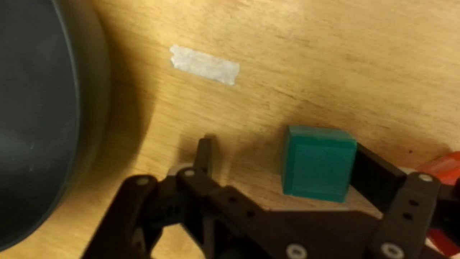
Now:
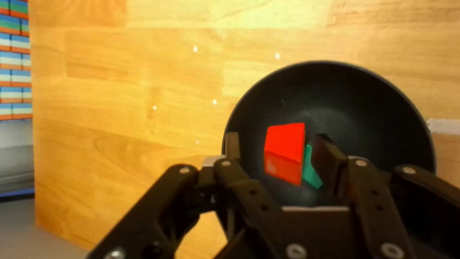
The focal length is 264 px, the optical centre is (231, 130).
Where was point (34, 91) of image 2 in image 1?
out of view
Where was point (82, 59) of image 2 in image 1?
out of view
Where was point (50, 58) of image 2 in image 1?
out of view
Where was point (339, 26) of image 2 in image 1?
out of view
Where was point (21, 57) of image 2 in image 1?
out of view
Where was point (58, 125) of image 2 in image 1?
out of view
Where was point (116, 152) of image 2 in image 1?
out of view
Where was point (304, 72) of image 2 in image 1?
out of view
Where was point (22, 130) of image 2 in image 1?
out of view
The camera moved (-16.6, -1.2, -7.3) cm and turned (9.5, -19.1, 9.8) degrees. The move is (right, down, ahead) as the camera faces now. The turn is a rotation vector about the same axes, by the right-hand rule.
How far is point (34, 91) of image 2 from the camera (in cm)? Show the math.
Match in image 1: out of view, so can't triangulate
Depth: about 48.4 cm
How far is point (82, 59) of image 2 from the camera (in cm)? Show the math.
Match in image 1: out of view, so can't triangulate
Depth: about 42.0 cm
